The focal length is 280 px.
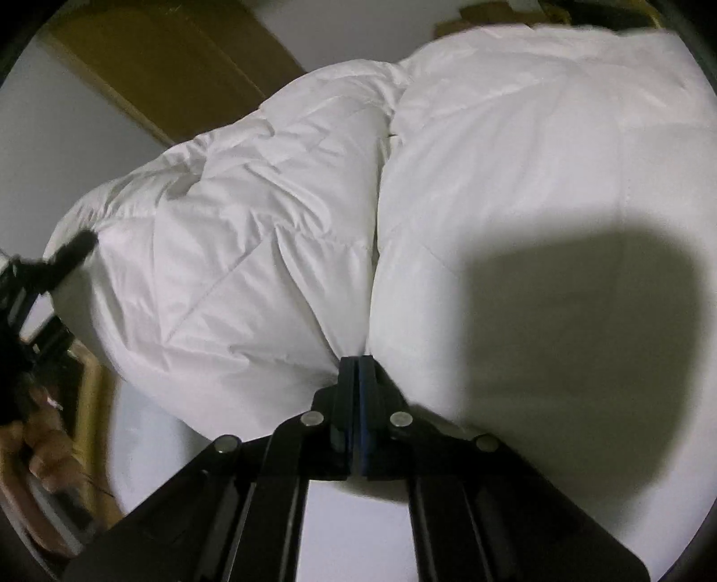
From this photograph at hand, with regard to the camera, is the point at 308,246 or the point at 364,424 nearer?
the point at 364,424

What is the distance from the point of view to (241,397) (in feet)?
0.374

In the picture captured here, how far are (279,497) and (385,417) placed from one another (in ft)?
0.136

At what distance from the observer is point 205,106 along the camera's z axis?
2.052ft

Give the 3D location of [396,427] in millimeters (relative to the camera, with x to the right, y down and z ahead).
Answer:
(10, 38, 73)

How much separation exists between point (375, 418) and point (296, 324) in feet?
0.199

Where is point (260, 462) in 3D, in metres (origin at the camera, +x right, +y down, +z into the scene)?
(-0.030, 0.048, 0.065)

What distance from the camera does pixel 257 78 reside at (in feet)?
2.721

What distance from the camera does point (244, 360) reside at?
0.381ft

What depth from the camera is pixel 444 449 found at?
65 millimetres

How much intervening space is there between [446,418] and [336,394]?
0.134 feet

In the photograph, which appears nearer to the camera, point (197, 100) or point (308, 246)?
point (308, 246)

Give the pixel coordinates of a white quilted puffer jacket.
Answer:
[471,179]

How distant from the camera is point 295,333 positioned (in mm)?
122

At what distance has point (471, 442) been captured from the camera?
2.58 inches

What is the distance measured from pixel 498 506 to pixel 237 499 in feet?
0.221

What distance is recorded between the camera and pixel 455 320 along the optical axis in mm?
94

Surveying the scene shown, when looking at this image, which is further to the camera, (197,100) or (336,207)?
(197,100)
